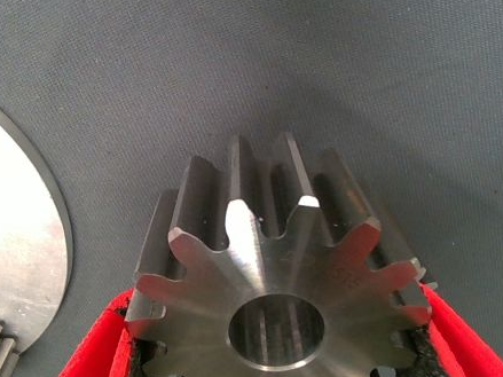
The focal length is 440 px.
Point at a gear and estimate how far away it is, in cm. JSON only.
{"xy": [273, 312], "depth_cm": 8.1}
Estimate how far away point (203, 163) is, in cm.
9.0
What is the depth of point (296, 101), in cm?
14.2
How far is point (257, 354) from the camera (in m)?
0.076
